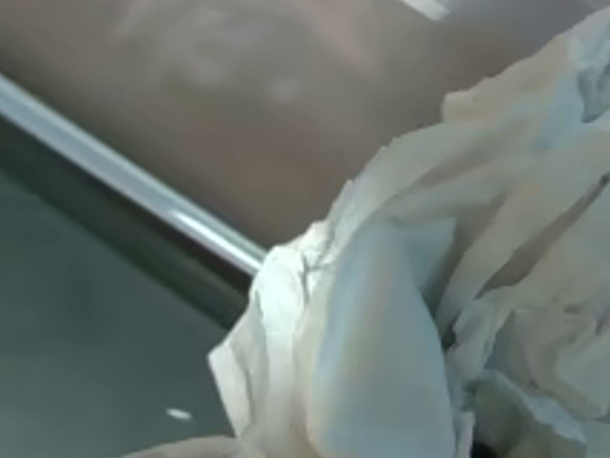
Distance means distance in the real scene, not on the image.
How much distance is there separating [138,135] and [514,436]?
0.770ft

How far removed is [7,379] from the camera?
0.989 feet

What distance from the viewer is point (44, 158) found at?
31.0 centimetres

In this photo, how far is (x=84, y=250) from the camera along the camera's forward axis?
1.015 feet

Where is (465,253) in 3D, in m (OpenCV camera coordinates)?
(0.018, 0.003, 0.100)

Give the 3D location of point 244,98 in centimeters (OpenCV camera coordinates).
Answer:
(-2.0, -4.5, 32.1)

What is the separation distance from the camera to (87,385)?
0.994ft

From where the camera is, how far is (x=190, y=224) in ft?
0.75

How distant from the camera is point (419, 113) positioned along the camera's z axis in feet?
1.06

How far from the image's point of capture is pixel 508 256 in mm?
102

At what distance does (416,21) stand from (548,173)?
0.24 meters

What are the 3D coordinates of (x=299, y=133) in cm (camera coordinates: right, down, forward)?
(-0.1, -3.3, 32.1)

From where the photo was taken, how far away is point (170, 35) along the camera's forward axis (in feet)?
1.06

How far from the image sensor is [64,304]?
30.6 centimetres
